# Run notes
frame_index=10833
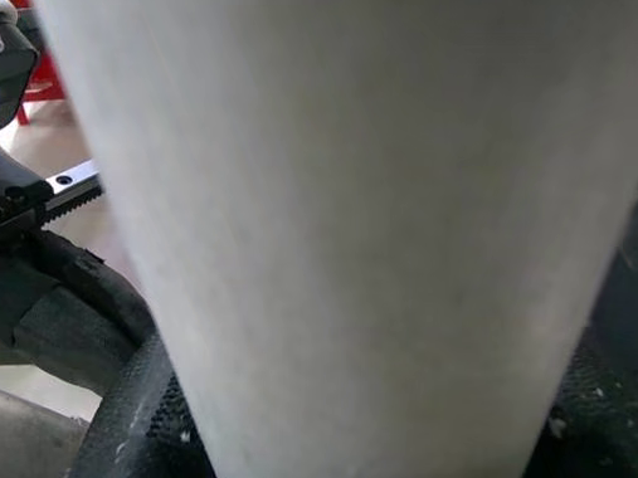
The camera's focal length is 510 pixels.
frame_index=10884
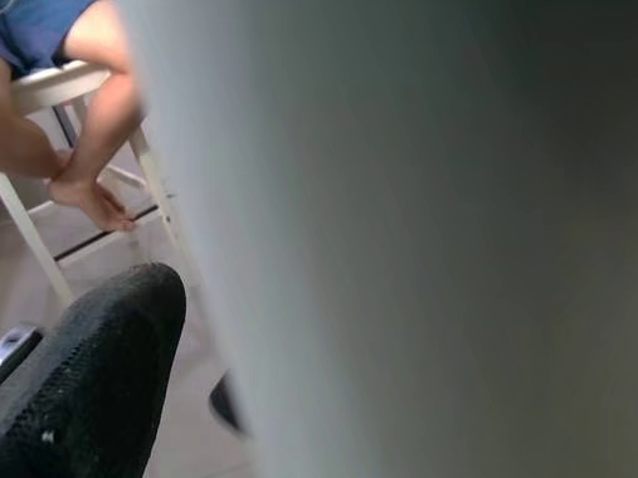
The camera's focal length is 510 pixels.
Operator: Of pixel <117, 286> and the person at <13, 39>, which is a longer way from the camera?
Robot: Between pixel <117, 286> and the person at <13, 39>, the one lying at greater depth is the person at <13, 39>.
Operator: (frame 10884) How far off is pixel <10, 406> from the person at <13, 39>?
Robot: The distance separating the person at <13, 39> and pixel <10, 406> is roughly 100.2 cm.
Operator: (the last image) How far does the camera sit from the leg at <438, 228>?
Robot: From where the picture was taken, the leg at <438, 228> is about 4.9 cm away.
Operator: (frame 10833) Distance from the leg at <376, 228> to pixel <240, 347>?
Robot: The actual distance between pixel <240, 347> and the leg at <376, 228> is close to 2.1 cm.
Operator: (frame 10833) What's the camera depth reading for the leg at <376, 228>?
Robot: The scene depth at the leg at <376, 228> is 4.7 cm.
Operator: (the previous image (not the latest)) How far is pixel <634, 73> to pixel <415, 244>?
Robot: The actual distance between pixel <634, 73> and pixel <415, 244> is close to 2.3 cm.
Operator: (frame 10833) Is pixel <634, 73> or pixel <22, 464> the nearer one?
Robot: Of pixel <634, 73> and pixel <22, 464>, the camera is closer to pixel <634, 73>.
